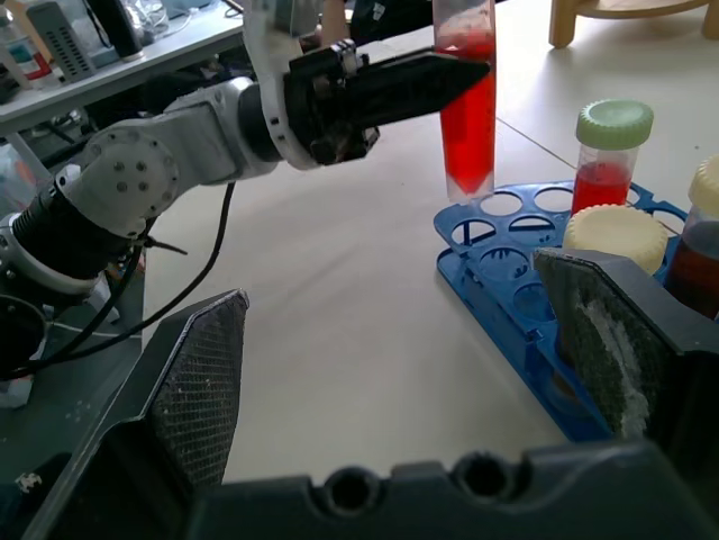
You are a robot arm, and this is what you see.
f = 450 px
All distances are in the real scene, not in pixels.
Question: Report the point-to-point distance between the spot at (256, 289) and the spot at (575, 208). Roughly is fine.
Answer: ~9 inches

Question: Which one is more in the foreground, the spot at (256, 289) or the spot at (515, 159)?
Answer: The spot at (256, 289)

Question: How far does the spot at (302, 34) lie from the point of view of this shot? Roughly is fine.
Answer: ~10 inches

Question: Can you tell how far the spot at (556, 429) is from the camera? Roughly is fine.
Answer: ~9 inches

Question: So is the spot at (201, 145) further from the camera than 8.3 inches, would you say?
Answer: Yes

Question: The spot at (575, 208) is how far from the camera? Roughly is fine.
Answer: ~10 inches

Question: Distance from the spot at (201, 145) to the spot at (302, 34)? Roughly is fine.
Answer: ~3 inches

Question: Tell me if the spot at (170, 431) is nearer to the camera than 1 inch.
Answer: No

